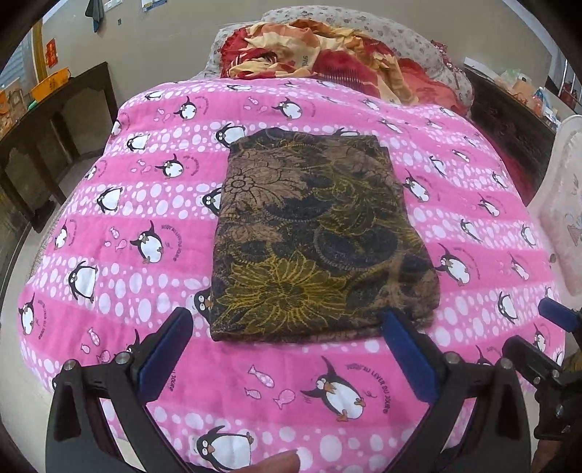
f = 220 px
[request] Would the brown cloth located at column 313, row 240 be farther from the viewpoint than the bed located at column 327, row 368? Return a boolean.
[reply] true
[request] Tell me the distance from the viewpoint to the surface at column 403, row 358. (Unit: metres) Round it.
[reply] approx. 0.08 m
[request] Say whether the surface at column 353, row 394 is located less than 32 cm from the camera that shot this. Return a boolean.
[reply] true
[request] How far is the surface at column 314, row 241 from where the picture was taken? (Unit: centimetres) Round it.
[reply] approx. 21 cm
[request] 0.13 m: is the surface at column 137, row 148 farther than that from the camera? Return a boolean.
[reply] true
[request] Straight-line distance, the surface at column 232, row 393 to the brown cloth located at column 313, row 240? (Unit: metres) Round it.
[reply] approx. 0.16 m
